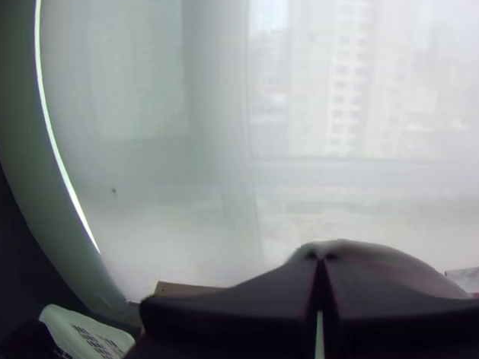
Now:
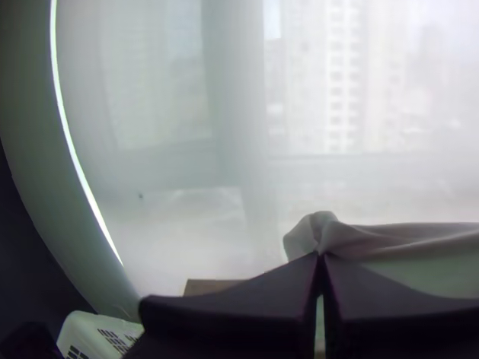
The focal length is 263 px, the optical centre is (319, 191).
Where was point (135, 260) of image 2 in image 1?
[111, 253]
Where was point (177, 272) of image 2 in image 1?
[150, 269]
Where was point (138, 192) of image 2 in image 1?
[110, 187]
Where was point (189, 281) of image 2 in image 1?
[159, 283]
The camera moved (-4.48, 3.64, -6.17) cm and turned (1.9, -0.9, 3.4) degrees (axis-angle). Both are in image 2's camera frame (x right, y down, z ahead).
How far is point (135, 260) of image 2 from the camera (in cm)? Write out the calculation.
In image 1: (111, 253)
Lens distortion: too large to triangulate
Estimated depth ≈ 75.0 cm
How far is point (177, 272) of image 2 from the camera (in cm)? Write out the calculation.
In image 1: (150, 269)
Lens distortion: too large to triangulate
Estimated depth ≈ 77.3 cm
